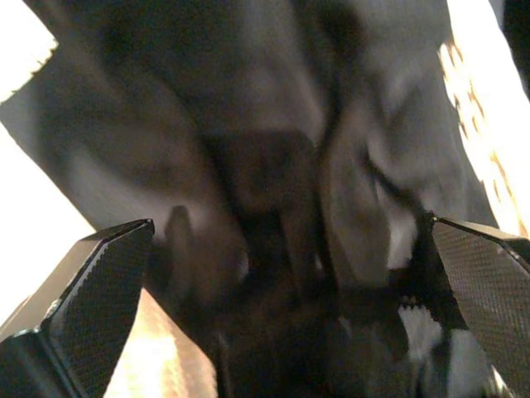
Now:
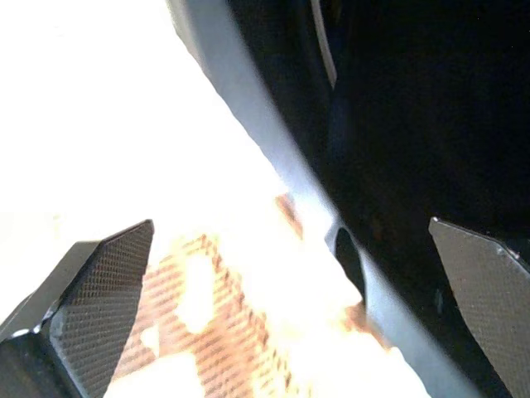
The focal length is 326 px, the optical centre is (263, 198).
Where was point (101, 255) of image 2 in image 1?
on the gripper
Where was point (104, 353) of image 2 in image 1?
on the gripper
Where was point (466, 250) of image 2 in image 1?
on the gripper
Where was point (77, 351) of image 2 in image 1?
on the gripper
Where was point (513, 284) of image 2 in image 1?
on the gripper
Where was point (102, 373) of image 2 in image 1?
on the gripper
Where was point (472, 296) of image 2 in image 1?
on the gripper
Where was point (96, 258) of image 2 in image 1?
on the gripper
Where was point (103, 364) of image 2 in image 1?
on the gripper
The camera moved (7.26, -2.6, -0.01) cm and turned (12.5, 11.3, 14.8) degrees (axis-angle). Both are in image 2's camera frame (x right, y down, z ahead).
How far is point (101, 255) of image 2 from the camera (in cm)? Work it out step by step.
Match in image 1: it moves with the camera, so can't triangulate
Estimated depth ≈ 5.6 cm
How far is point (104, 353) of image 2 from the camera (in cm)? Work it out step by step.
Match in image 1: it moves with the camera, so can't triangulate
Estimated depth ≈ 5.4 cm
